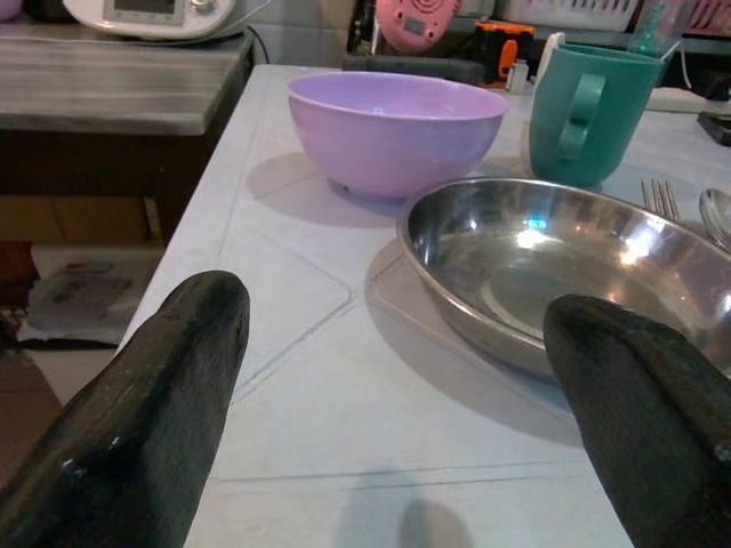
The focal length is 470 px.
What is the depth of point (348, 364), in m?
0.183
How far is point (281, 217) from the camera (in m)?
0.285
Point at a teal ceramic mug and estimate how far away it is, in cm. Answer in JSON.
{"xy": [592, 91], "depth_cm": 29.6}
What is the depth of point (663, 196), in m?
0.366
